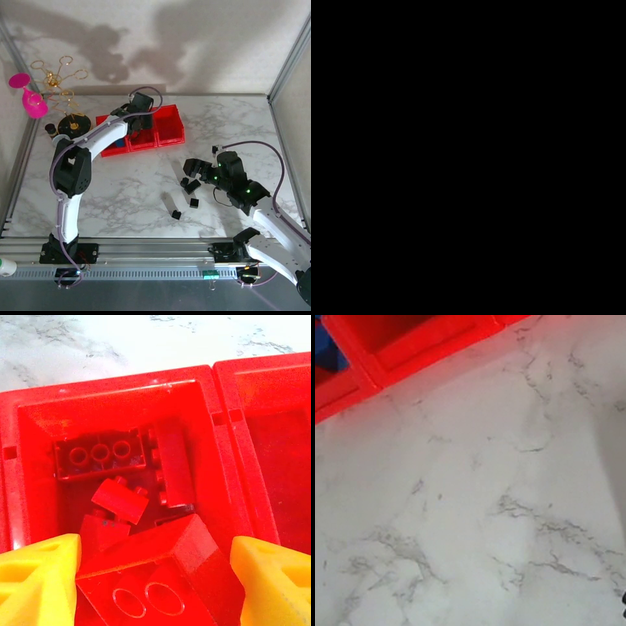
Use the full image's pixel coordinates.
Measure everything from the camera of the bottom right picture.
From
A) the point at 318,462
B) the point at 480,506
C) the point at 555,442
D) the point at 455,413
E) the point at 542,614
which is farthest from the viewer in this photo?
the point at 318,462

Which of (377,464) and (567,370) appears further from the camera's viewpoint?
(377,464)

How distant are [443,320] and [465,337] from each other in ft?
0.063

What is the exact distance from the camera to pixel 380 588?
0.373 meters

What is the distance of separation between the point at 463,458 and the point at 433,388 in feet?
0.243

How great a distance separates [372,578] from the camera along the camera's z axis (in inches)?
15.03

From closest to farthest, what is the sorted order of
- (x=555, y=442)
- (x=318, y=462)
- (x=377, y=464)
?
(x=555, y=442) → (x=377, y=464) → (x=318, y=462)

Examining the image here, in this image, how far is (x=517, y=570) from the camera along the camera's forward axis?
0.295 m

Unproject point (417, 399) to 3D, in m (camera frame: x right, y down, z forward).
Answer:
(-0.042, -0.058, 0.399)

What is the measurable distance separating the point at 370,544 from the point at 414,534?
50 millimetres

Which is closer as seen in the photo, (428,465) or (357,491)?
(428,465)

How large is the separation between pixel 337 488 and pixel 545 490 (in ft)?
0.715

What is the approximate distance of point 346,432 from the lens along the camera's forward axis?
45.6 cm

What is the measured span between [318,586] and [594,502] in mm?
260

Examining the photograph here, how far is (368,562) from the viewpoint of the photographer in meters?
0.389

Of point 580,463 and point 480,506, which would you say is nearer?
point 580,463

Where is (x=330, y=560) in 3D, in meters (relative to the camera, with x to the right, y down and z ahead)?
(-0.114, 0.073, 0.423)

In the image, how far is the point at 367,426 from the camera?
436 millimetres

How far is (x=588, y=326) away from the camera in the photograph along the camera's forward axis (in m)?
0.301

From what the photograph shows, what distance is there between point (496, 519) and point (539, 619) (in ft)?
0.225

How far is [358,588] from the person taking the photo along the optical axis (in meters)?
0.389

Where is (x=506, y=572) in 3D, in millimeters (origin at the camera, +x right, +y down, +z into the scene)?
(22, 62, 300)

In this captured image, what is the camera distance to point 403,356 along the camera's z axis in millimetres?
361
